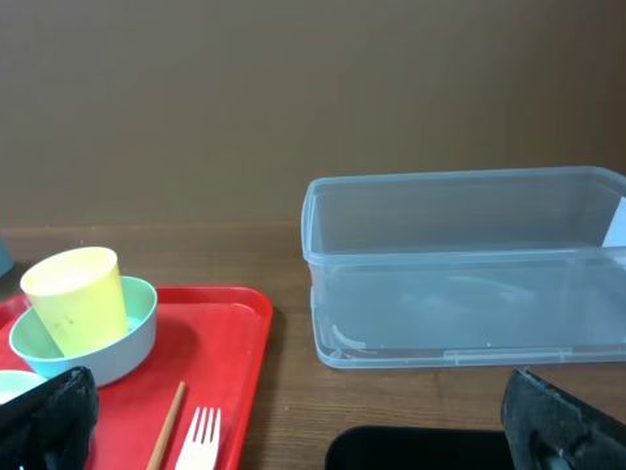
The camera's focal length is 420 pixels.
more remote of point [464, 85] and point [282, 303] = Point [464, 85].
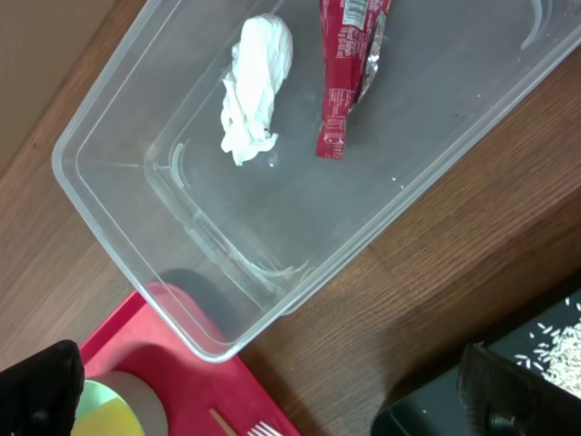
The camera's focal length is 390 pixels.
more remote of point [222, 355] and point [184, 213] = Point [184, 213].
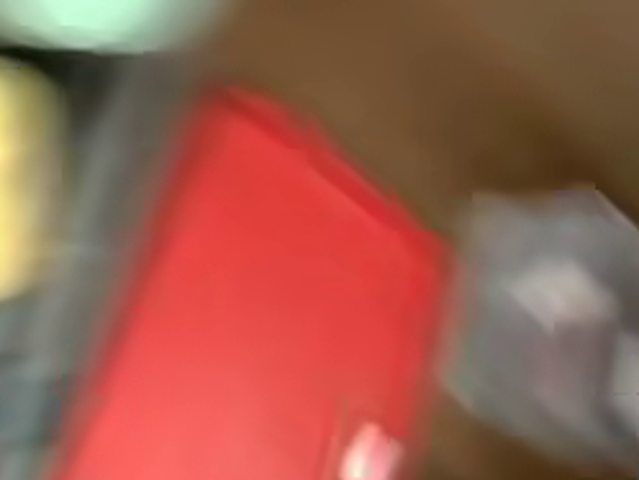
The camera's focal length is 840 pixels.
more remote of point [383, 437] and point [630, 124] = Point [630, 124].
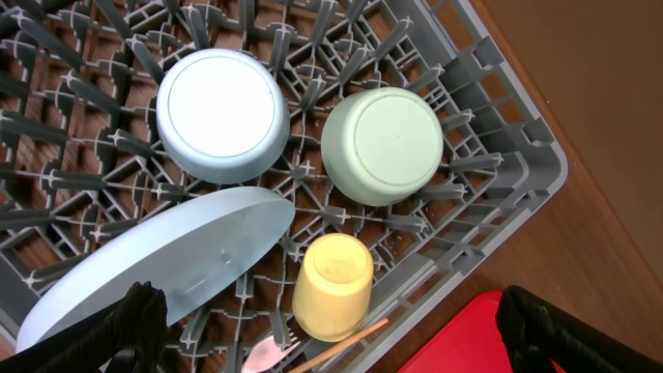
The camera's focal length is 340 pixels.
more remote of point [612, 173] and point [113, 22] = Point [612, 173].
